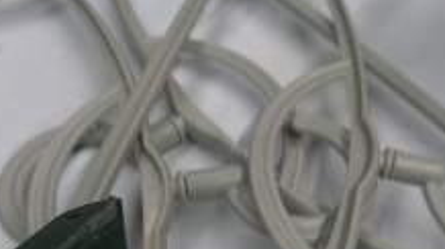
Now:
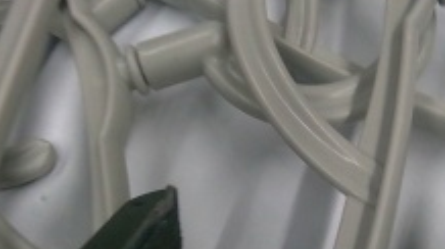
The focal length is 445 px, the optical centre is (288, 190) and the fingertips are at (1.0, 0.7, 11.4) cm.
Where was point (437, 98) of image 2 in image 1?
[374, 235]
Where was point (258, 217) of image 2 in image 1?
out of view
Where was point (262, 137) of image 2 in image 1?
[255, 245]
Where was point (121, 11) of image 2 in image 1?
[168, 143]
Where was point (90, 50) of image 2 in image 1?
[152, 169]
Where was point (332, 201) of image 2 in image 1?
out of view
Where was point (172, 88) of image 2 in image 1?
[203, 203]
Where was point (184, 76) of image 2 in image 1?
[213, 197]
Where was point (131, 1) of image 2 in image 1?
[176, 138]
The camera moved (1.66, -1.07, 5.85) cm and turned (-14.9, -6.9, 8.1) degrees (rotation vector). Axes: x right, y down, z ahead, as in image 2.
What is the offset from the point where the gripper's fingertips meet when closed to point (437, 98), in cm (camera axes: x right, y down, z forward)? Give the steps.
In image 1: (374, 235)
Lens distortion: small
Without the rotation = (374, 235) rotated by (14.9, 6.9, -8.1) degrees = (430, 101)
Disparity in x = 430 − 437 = -7 px, too small to triangulate
Depth by eye ≈ 12.3 cm
Right of the camera = (x − centre x) × depth ÷ focal length = (437 − 288) × 12.3 ÷ 445 = 4.1 cm
Down from the camera = (y − centre y) × depth ÷ focal length = (98 − 190) × 12.3 ÷ 445 = -2.5 cm
From the fingertips = (right, down, depth) − fingertips = (4.1, -2.5, 12.3) − (1.0, 0.7, 11.4) = (3.1, -3.2, 0.9) cm
Would closing now pinch that exact spot? no
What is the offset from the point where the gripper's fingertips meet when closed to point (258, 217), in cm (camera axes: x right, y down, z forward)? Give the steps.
In image 1: out of view, so can't triangulate
Depth by eye ≈ 12.5 cm
Right of the camera = (x − centre x) × depth ÷ focal length = (258 − 288) × 12.5 ÷ 445 = -0.8 cm
Down from the camera = (y − centre y) × depth ÷ focal length = (217 − 190) × 12.5 ÷ 445 = 0.8 cm
From the fingertips = (right, down, depth) − fingertips = (-0.8, 0.8, 12.5) − (1.0, 0.7, 11.4) = (-1.8, 0.1, 1.1) cm
Would closing now pinch that exact spot? maybe
